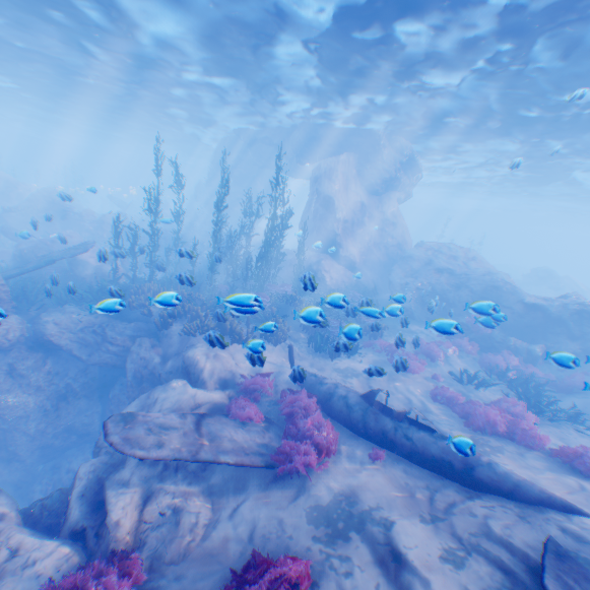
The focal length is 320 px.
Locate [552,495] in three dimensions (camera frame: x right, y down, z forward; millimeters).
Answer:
(4741, 3685, 5894)

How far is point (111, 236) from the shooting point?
27.7m

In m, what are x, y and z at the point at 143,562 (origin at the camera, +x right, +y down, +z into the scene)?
(-2.63, 4.65, 5.51)

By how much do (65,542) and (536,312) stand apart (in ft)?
68.1

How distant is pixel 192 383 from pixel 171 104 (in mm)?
25521

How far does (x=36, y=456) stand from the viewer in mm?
12691

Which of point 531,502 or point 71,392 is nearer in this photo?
point 531,502

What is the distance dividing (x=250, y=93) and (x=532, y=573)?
81.3 feet

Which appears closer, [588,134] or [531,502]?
[531,502]

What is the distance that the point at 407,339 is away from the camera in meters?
16.9

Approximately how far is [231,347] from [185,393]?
3.26 metres

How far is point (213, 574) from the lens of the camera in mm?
5028

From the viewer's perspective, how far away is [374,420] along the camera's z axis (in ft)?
28.6

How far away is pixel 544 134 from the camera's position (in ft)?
65.2

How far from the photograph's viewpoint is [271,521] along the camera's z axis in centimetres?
595

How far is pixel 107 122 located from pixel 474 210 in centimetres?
6584

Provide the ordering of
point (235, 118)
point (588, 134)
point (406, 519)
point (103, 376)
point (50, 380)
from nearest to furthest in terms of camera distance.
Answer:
point (406, 519) < point (50, 380) < point (103, 376) < point (588, 134) < point (235, 118)

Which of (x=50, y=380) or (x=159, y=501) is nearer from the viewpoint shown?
(x=159, y=501)

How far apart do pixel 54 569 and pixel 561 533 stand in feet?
27.0

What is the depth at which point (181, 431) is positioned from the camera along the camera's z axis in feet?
23.5

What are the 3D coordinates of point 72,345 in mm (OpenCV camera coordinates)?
(-8950, 2061, 12984)

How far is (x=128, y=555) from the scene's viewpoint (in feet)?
17.2

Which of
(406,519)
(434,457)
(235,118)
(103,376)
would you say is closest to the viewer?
(406,519)
